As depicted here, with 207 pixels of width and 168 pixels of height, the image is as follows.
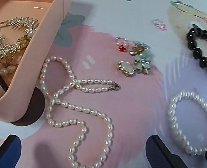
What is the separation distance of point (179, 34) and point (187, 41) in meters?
0.016

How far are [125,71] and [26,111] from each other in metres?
0.103

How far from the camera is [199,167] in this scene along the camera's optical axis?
0.450 ft

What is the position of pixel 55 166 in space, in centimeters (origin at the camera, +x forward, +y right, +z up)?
(11.9, -3.7, -6.6)

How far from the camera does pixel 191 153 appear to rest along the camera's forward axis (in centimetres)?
14.3

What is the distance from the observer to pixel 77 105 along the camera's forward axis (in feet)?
0.477

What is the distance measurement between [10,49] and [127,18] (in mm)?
155

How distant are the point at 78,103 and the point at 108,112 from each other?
29 millimetres

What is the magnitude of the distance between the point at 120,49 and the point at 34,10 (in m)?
0.127

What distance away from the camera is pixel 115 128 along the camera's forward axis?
143 mm

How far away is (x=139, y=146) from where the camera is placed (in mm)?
139

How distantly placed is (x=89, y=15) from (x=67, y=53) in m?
0.072

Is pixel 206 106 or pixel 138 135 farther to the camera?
pixel 206 106

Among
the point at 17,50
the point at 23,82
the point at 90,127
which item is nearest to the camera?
the point at 23,82

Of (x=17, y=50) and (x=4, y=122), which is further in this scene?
(x=17, y=50)

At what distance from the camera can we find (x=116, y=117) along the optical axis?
0.488 ft

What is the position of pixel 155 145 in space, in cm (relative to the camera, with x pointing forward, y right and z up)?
(10.0, 3.5, -3.9)

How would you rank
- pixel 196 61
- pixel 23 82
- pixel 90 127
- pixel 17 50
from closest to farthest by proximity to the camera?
pixel 23 82 → pixel 90 127 → pixel 17 50 → pixel 196 61

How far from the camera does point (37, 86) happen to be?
0.491 ft

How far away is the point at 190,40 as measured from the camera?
8.26 inches

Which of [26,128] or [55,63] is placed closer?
[26,128]

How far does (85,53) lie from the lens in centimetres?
17.7

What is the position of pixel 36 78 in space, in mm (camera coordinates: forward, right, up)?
(145, -62, 6)
